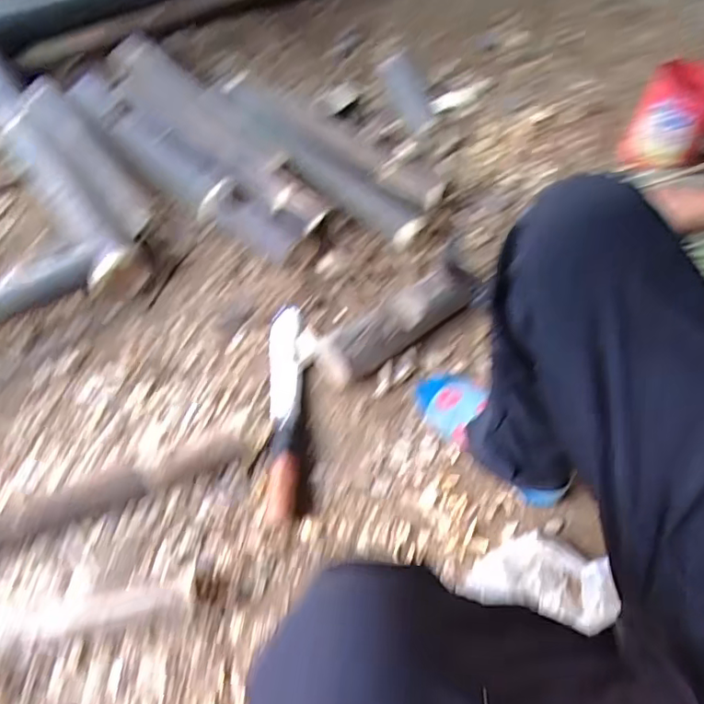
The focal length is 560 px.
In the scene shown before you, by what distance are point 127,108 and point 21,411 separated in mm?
618

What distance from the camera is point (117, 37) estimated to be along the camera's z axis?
117.7 centimetres

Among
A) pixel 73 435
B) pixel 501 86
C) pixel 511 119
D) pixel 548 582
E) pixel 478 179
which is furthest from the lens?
pixel 501 86

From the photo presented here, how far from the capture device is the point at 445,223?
1016mm

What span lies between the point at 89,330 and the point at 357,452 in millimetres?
432

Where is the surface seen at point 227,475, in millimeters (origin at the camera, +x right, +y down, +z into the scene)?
(-160, 162, 734)

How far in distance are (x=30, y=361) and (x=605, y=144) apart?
3.674ft

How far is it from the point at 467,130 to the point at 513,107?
140 millimetres

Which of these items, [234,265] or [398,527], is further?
[234,265]

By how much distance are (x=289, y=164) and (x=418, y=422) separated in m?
0.530

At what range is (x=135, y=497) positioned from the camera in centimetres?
70.6

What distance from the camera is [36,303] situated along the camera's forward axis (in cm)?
88.5

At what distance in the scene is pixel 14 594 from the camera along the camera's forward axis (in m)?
0.650

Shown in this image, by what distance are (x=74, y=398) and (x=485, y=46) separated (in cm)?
130.3

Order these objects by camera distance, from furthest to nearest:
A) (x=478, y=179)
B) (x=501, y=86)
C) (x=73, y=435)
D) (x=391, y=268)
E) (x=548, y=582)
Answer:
1. (x=501, y=86)
2. (x=478, y=179)
3. (x=391, y=268)
4. (x=73, y=435)
5. (x=548, y=582)

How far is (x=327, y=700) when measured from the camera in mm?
226

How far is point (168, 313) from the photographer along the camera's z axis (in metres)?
0.891

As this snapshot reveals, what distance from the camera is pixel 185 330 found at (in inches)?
34.50

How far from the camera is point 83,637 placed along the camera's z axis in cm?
61.8

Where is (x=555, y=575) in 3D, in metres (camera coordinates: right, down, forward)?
(0.238, 0.262, 0.627)

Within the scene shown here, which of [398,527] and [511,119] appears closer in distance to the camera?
[398,527]

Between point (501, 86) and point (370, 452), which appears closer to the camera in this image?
point (370, 452)

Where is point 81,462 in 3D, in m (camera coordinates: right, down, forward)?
(-0.352, 0.146, 0.752)
